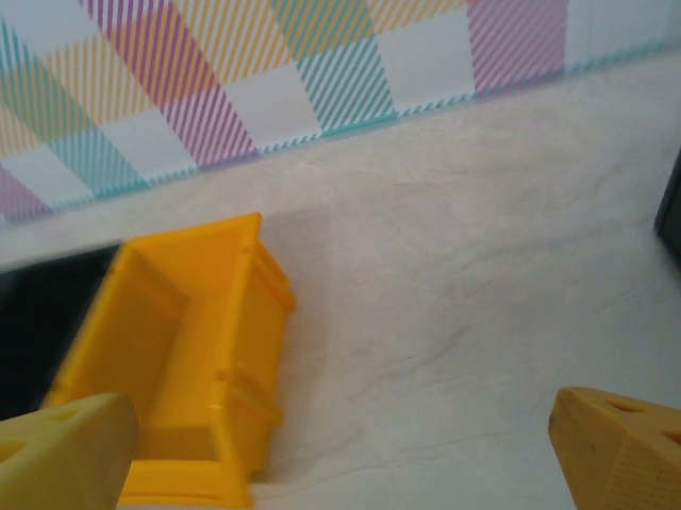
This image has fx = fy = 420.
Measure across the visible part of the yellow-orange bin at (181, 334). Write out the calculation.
True span: about 13.5 cm
Edge pixels: (72, 345), (276, 368)
Span in pixels = sqrt((276 - 72)^2 + (368 - 345)^2) = 205 px
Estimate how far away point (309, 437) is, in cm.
26.8
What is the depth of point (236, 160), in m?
0.519
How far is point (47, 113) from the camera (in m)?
0.490
